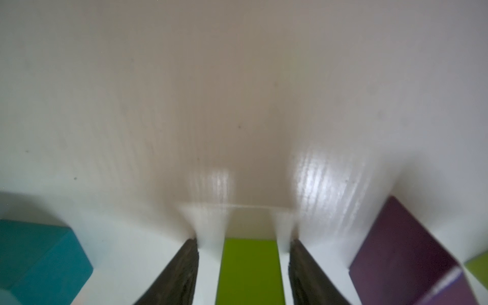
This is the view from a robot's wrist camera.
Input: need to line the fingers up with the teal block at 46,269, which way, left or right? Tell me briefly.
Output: With the gripper as reference, the teal block at 46,269 sits to the left.
